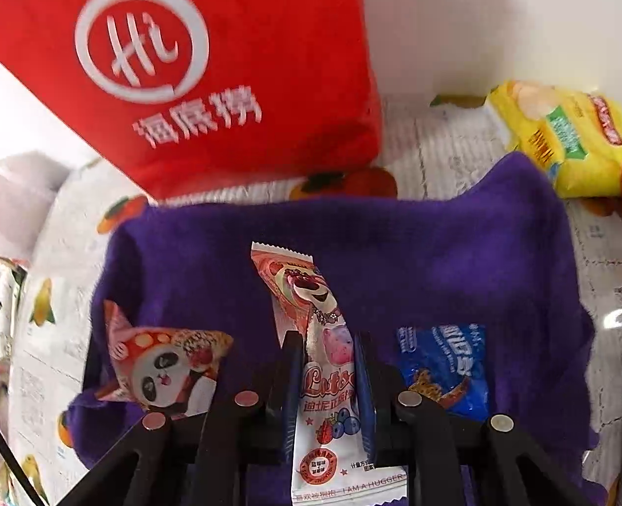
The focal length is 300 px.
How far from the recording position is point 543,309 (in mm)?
137

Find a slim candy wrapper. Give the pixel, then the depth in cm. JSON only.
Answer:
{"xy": [322, 371], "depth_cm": 10.4}

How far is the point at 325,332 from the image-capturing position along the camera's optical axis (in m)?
0.112

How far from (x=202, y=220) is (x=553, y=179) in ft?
0.796

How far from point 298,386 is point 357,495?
47mm

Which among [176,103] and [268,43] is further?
[176,103]

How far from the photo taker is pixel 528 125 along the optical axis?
0.165 m

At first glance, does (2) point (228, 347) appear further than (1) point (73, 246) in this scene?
No

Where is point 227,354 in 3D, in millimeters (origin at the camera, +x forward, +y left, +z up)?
(186, 55, -66)

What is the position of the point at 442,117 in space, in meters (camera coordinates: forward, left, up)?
(0.239, -0.118, 0.125)

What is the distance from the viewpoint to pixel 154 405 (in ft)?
0.482

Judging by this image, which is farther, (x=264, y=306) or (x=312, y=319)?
(x=264, y=306)

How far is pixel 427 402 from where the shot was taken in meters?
0.072

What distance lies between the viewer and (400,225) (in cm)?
17.3

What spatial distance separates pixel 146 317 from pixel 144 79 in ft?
0.573

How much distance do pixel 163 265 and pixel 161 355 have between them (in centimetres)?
8.8

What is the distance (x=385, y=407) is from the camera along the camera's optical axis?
0.073m

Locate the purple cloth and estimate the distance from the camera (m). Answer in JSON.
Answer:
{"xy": [470, 263], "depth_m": 0.168}

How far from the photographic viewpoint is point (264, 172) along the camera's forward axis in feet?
0.753
